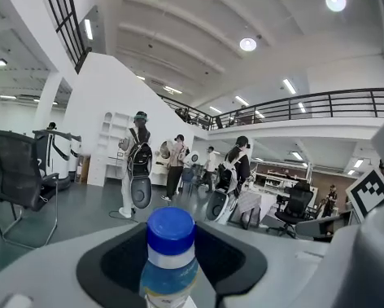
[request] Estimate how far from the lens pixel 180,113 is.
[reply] 6.30 m
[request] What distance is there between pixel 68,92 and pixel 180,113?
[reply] 5.03 m
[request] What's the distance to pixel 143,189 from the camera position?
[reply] 1.57 m
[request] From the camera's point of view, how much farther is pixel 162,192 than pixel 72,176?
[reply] 1.37 m
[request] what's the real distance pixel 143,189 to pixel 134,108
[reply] 2.58 m
